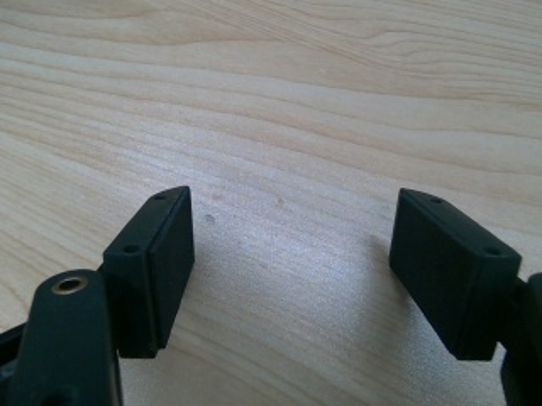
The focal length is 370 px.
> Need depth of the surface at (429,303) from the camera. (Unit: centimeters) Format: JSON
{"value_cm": 8.0}
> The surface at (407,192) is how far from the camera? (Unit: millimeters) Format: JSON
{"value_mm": 91}
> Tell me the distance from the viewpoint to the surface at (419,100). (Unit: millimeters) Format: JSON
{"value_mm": 141}
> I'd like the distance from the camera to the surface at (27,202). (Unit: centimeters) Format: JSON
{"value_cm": 11.6}
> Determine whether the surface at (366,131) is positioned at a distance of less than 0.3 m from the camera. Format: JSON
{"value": true}
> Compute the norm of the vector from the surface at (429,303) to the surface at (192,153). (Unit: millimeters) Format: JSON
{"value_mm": 86}
